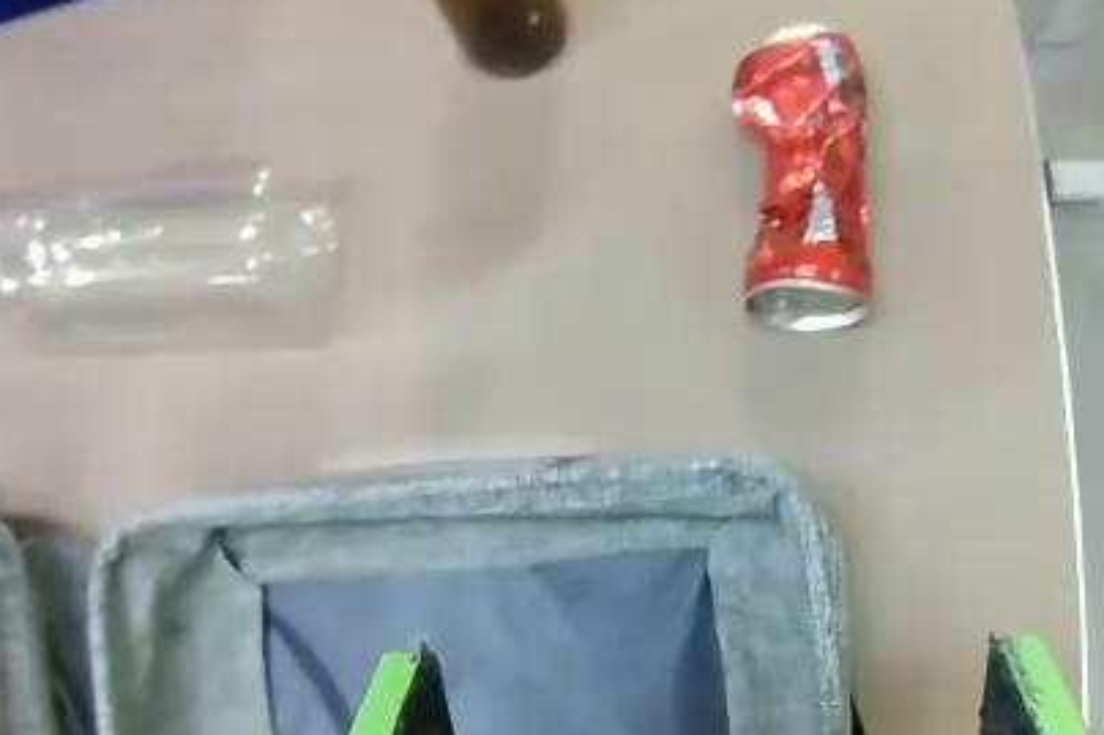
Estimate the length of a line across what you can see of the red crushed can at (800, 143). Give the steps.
Physical span ≈ 13.1 cm
Edge pixels: (797, 25), (806, 329)
Apparent span = sqrt((806 - 797)^2 + (329 - 25)^2) = 304 px
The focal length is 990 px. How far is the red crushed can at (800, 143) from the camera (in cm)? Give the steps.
Depth = focal length * physical span / apparent span = 990 * 13.1 / 304 = 42.7 cm
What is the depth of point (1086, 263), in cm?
132.3
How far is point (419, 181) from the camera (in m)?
0.45
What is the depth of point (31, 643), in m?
0.37
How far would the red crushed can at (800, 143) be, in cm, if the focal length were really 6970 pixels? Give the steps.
Depth = focal length * physical span / apparent span = 6970 * 13.1 / 304 = 300.4 cm
